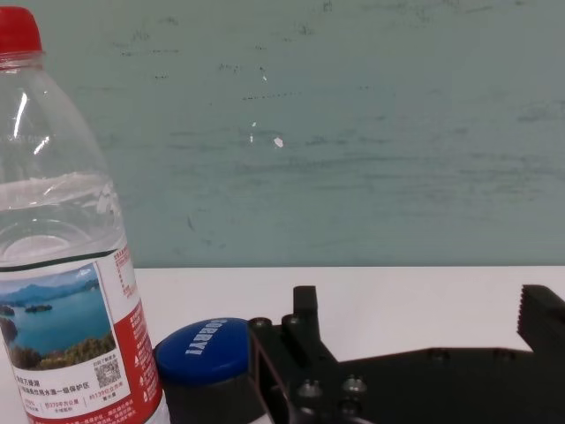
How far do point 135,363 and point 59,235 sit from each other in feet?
0.23

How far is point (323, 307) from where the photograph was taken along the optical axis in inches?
17.21

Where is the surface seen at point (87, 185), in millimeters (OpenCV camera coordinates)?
(-87, -15, 231)

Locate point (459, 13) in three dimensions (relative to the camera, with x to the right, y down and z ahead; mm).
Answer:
(131, -159, 418)

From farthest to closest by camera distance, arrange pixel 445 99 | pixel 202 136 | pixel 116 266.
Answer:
pixel 202 136 > pixel 445 99 > pixel 116 266

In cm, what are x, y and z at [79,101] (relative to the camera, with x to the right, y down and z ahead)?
(-21.0, -11.8, 53.6)

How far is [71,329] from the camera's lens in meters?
0.23

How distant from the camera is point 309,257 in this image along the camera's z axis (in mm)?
525

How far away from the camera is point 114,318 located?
0.784 feet

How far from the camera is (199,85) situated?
496mm

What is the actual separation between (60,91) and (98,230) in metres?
0.06

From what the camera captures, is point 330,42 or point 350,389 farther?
point 330,42

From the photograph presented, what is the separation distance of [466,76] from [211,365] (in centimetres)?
30.0

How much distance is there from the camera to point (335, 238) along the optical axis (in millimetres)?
512

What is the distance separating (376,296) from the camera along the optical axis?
441 mm

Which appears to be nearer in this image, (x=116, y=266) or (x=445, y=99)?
(x=116, y=266)

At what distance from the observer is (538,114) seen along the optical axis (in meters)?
0.43

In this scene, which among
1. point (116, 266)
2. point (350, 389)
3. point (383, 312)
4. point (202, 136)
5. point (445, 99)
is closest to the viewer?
point (350, 389)

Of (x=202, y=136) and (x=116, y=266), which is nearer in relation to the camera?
(x=116, y=266)

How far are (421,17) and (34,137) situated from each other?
0.32m

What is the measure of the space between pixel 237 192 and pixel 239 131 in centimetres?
6.0

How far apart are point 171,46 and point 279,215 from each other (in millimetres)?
184

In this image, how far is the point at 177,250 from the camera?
566mm
